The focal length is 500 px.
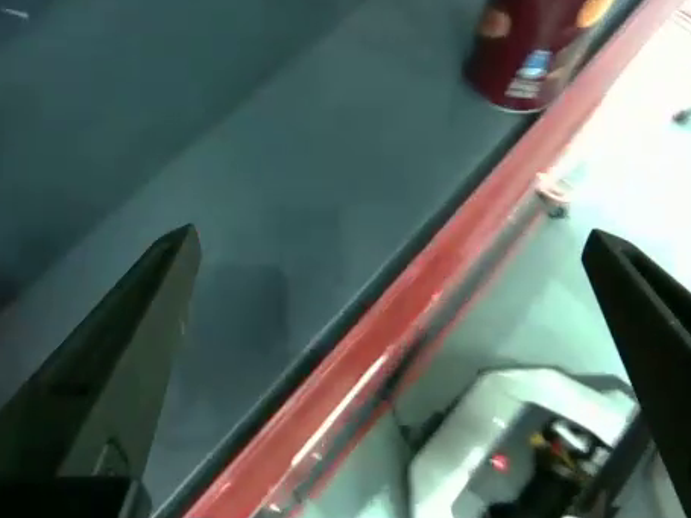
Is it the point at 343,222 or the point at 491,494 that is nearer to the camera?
the point at 343,222

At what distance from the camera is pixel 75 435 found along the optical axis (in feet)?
0.23

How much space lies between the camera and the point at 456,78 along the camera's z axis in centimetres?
32.5

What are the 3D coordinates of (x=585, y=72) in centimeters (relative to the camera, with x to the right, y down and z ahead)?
(15.3, -11.9, 31.2)

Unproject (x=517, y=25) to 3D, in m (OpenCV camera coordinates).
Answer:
(0.093, -0.127, 0.267)

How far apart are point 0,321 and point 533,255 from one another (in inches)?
49.33

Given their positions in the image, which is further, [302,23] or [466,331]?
[466,331]

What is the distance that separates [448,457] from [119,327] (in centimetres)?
97.1

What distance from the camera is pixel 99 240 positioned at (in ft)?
0.93

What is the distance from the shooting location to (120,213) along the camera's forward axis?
28.9 centimetres

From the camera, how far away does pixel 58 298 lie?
0.27m

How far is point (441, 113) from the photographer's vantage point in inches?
12.38

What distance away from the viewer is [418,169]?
0.30 meters

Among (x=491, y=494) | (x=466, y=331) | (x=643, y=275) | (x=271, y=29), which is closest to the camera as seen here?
(x=643, y=275)

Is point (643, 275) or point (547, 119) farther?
point (547, 119)

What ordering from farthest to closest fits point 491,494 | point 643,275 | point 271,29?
1. point 491,494
2. point 271,29
3. point 643,275

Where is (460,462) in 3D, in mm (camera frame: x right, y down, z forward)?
(224, 395, 948)

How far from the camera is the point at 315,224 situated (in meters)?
0.28

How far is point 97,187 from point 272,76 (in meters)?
0.13

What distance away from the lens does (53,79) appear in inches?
12.94

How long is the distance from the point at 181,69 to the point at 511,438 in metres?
0.90

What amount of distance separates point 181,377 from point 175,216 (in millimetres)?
93

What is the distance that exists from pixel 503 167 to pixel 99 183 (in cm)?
24.2
